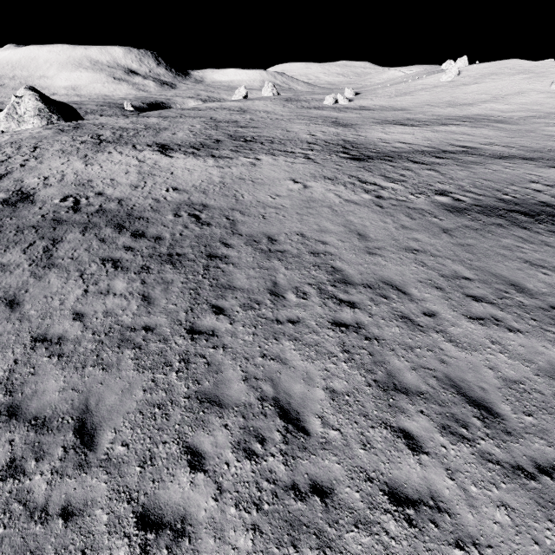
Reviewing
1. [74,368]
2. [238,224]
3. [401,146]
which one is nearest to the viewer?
[74,368]

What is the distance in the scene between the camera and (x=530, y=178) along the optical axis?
2047 cm

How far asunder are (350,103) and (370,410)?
261 ft

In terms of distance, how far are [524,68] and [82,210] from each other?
91.3 meters

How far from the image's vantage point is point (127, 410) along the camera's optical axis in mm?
5895

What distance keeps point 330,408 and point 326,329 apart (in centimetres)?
234

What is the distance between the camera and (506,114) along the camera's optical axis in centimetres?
4588

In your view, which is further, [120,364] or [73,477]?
[120,364]

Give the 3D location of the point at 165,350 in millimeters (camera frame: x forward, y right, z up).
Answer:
(7207, -2917, -1903)

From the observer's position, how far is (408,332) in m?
7.77

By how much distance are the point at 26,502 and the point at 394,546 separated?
19.5 ft

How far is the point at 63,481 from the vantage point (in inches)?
191

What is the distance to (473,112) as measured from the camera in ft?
161

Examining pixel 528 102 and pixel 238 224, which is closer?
pixel 238 224

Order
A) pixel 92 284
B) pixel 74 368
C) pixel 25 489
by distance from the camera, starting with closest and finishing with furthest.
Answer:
pixel 25 489 → pixel 74 368 → pixel 92 284

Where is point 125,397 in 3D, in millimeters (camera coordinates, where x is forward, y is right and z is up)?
(6137, -3366, -2656)

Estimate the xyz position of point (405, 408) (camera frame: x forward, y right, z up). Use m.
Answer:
(5.95, 2.74, -2.82)

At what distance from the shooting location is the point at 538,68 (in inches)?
2356

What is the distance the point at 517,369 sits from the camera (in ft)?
22.2

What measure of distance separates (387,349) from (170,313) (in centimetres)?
625

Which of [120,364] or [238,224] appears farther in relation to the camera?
[238,224]

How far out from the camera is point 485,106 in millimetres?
51781

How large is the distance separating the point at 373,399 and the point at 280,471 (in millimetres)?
2485
